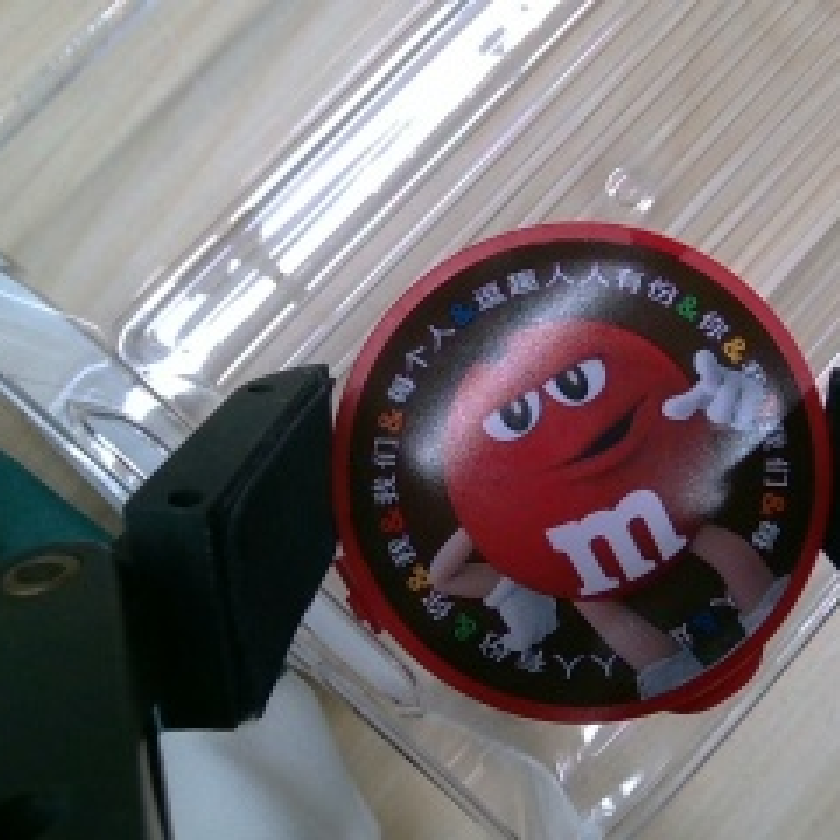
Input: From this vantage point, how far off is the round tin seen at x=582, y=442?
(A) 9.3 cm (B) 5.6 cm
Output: (A) 9.3 cm
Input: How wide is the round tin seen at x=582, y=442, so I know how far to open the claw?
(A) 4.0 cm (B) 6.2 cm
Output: (B) 6.2 cm
